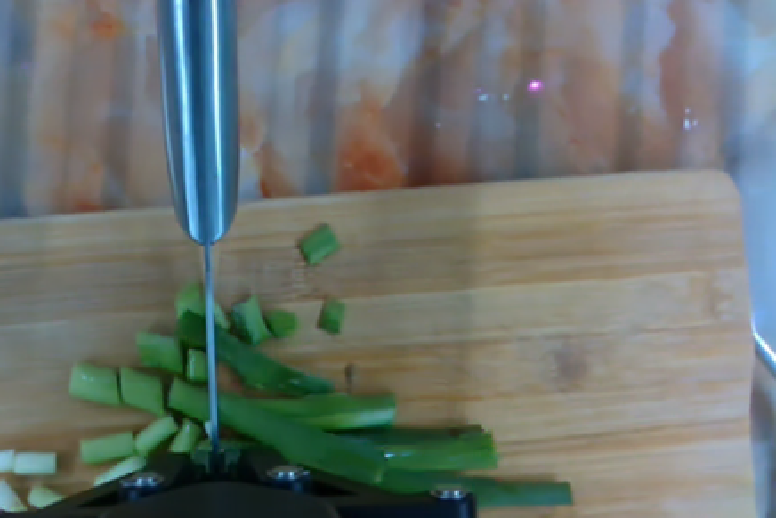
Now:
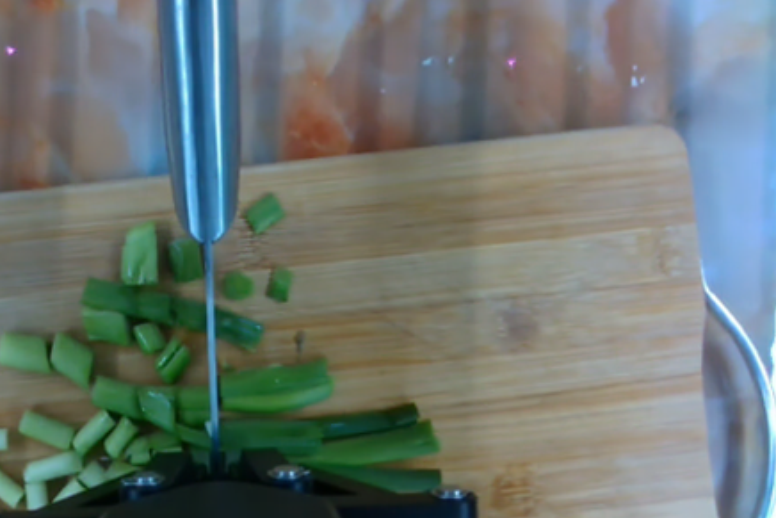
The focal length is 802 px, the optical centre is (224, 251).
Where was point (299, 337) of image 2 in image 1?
[350, 370]
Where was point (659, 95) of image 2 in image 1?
[711, 139]
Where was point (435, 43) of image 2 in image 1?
[490, 80]
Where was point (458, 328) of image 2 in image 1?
[509, 365]
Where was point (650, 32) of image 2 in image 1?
[703, 77]
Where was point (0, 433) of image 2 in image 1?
[50, 457]
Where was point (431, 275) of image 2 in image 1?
[484, 311]
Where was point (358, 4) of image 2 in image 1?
[415, 39]
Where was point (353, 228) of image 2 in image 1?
[407, 262]
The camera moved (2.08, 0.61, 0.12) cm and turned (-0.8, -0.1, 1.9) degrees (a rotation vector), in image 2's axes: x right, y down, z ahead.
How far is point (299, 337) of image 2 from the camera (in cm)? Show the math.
In image 1: (350, 370)
Lens distortion: small
Corrected for the turn = (350, 370) rotated by (0.8, 0.1, -1.9) degrees = (355, 354)
Disparity in x = 355 − 299 = 56 px
Pixels from centre = 355 − 224 = 131 px
Depth = (focal length × move right − pixels from centre × move ahead) ÷ disparity = (802 × 2.08 − 131 × 0.12) ÷ 56 = (1668.16 − 15.72) ÷ 56 = 1652.44 ÷ 56 = 29.5 cm
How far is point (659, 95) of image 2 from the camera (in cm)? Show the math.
In image 1: (711, 139)
Lens distortion: small
Corrected for the turn = (711, 139) rotated by (0.8, 0.1, -1.9) degrees = (710, 111)
Disparity in x = 710 − 659 = 51 px
Pixels from centre = 710 − 224 = 486 px
Depth = (focal length × move right − pixels from centre × move ahead) ÷ disparity = (802 × 2.08 − 486 × 0.12) ÷ 51 = (1668.16 − 58.32) ÷ 51 = 1609.84 ÷ 51 = 31.6 cm
